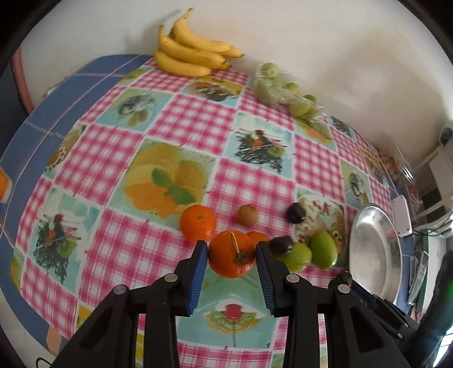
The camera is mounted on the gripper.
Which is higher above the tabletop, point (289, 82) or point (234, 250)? Point (234, 250).
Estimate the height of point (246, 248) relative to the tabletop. About 3.4 inches.
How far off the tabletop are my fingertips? About 2.8 inches.
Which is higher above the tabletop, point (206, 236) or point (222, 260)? Point (222, 260).
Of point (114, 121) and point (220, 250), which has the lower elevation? Point (114, 121).
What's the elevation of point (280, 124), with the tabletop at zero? About 0.0 inches.
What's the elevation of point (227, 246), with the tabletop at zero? About 3.3 inches.
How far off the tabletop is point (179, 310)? About 4.8 inches.
